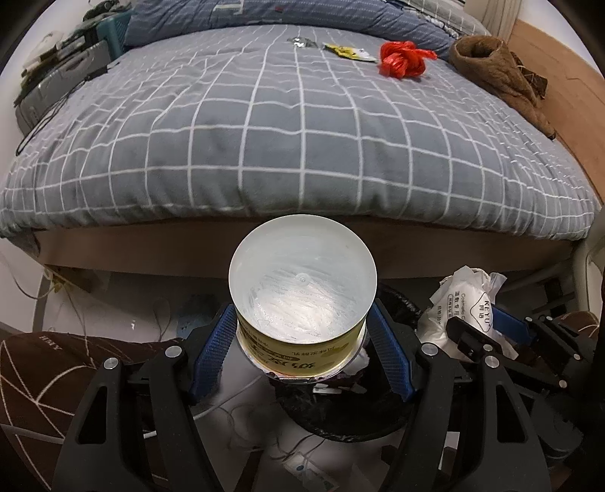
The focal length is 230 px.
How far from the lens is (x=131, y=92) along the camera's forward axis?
0.666 ft

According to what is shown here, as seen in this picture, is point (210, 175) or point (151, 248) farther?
point (151, 248)

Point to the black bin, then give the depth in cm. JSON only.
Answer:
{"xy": [340, 416], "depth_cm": 33.6}

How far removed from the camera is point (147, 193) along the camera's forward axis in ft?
0.583

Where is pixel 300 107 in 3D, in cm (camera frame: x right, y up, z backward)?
(0.0, 12.7, -18.2)

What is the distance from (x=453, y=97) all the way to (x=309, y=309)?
436 millimetres

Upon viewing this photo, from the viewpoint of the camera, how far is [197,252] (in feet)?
0.980

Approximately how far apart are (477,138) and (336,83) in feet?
0.605

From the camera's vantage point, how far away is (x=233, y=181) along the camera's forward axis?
0.175 m

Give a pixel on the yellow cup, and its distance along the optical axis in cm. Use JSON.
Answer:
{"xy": [303, 303], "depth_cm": 8.8}

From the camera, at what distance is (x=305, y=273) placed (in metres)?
0.095

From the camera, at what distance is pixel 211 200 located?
0.185m

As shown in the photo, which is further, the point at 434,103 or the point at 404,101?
the point at 434,103

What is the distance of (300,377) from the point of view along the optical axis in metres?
0.117

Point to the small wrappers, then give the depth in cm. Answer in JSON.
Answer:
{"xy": [348, 51], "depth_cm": 30.9}

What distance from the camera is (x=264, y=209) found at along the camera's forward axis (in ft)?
0.623

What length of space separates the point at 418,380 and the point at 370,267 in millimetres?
52

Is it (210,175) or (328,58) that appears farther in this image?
(328,58)

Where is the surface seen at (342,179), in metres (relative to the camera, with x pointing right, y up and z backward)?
(0.034, 0.055, -0.179)
